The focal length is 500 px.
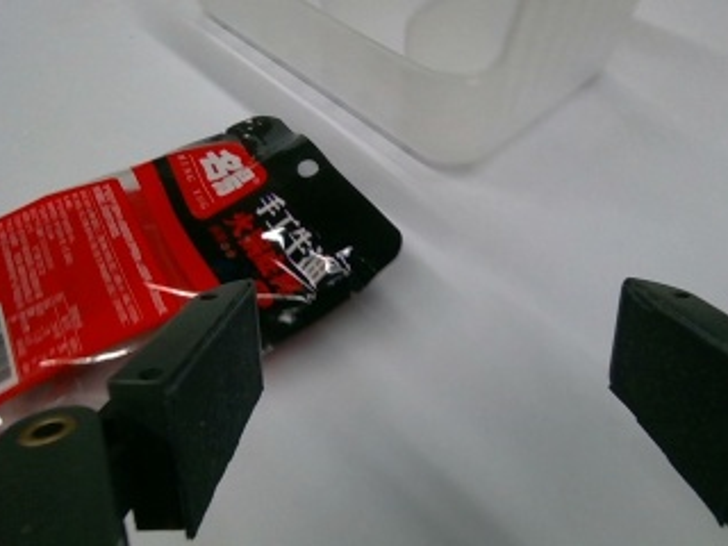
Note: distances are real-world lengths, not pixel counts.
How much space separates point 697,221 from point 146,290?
21.3 cm

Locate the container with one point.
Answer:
(447, 69)

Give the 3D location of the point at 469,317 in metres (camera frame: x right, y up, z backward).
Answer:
(0.039, -0.016, -0.178)

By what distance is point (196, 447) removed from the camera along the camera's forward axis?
72 millimetres

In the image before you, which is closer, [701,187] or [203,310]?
[203,310]

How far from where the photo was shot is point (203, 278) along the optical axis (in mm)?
169

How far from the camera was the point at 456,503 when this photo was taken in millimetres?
142

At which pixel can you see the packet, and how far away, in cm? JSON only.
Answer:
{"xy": [128, 262], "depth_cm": 17.0}

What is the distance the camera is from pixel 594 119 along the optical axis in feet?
0.775

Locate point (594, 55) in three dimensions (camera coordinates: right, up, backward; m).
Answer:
(0.113, 0.106, -0.234)

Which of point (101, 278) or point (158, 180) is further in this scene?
point (158, 180)

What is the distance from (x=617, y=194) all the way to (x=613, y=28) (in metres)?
0.085

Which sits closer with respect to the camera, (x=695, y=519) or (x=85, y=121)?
(x=695, y=519)

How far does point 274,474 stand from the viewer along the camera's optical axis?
15.0cm

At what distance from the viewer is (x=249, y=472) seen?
0.151 metres

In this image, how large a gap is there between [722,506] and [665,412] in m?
0.016

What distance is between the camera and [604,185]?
211 mm

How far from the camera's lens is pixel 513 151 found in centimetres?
22.6

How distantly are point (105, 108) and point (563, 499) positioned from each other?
267 millimetres
